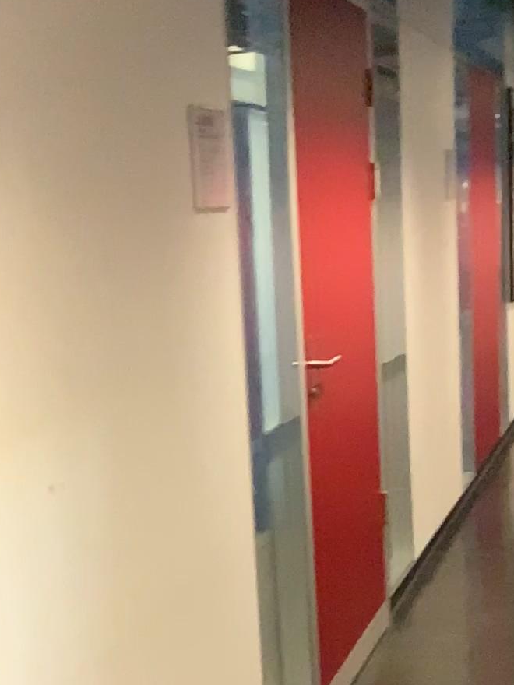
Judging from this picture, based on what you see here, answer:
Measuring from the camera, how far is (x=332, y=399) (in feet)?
12.4

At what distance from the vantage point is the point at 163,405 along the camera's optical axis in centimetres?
246

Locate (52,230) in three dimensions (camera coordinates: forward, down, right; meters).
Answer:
(2.02, -0.18, -0.33)

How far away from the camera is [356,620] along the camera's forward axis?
3.94m

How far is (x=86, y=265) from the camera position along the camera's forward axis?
2144 millimetres

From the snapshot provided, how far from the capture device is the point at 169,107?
2.54m

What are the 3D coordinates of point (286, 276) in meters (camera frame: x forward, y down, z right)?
(3.48, -0.18, 0.08)

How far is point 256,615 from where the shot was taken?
9.79 ft

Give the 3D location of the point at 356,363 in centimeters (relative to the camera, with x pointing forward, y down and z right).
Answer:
(400, 7, 31)

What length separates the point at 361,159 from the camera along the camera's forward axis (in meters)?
4.14

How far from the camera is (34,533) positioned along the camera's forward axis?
1.93m

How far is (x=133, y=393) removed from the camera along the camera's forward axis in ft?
7.61
